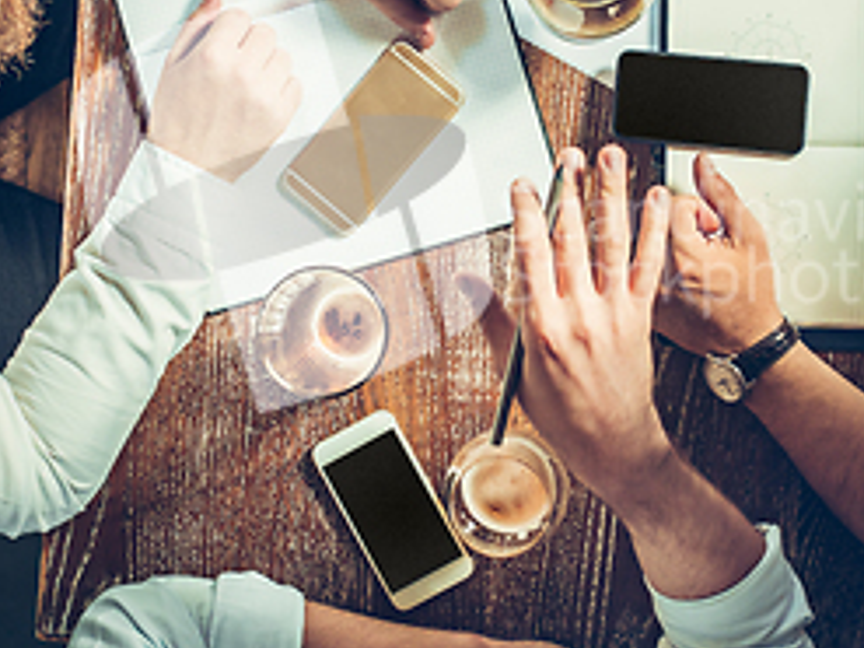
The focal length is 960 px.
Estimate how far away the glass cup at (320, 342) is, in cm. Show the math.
Edges: (252, 334), (388, 334)
Physical size parallel to the image plane ≈ 13.9 cm
Size in pixels = 388 - 252 = 136 px
Depth = focal length · physical size / size in pixels = 960 · 13.9 / 136 = 98.1 cm
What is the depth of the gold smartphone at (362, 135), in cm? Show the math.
Edges: (434, 65), (310, 210)
Physical size parallel to the image plane ≈ 19.8 cm
Size in pixels = √((434 - 310)² + (210 - 65)²) = 191 px
Depth = focal length · physical size / size in pixels = 960 · 19.8 / 191 = 99.5 cm
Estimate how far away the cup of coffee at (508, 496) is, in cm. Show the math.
Edges: (508, 434), (508, 558)
Physical size parallel to the image plane ≈ 12.5 cm
Size in pixels = 558 - 434 = 124 px
Depth = focal length · physical size / size in pixels = 960 · 12.5 / 124 = 96.8 cm
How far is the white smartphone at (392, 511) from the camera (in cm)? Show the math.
Edges: (345, 428), (436, 596)
Physical size parallel to the image plane ≈ 19.2 cm
Size in pixels = √((436 - 345)² + (596 - 428)²) = 191 px
Depth = focal length · physical size / size in pixels = 960 · 19.2 / 191 = 96.5 cm
